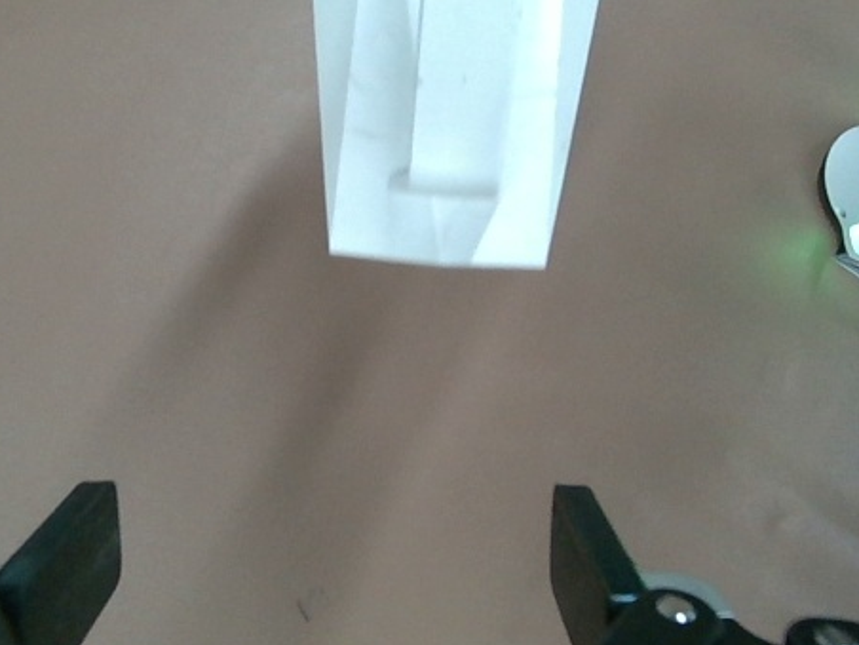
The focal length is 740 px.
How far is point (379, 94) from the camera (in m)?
0.260
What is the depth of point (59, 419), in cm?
60.8
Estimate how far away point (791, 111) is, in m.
0.808
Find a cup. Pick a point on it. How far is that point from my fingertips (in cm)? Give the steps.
Where the fingertips would meet: pixel (334, 528), depth ≈ 16.4 cm
Cup: pixel (458, 35), depth ≈ 24.1 cm
Forward = object depth - fingertip depth = 24.1 - 16.4 = 7.7 cm
Right of the fingertips ≈ 3.6 cm
Down from the fingertips ≈ -13.3 cm
Distance = √(forward² + right² + down²) = √(7.7² + 3.6² + (-13.3)²) = 15.8 cm
